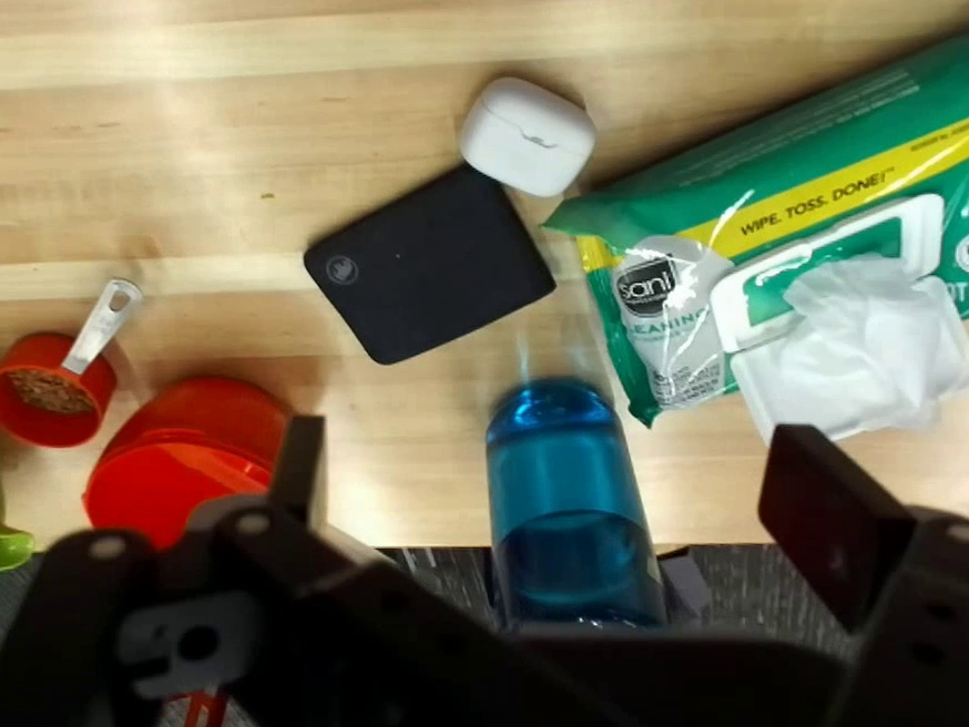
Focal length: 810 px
Verify: width of the small white case at (530, 135) > 4 cm? Answer yes or no.
Answer: Yes
What is the depth value of the small white case at (530, 135), in centimeters? Number only.
Answer: 38.9
How far away from the viewer does the crumpled white wipe at (860, 329) sit, in centimeters? Number only.
Answer: 39.6
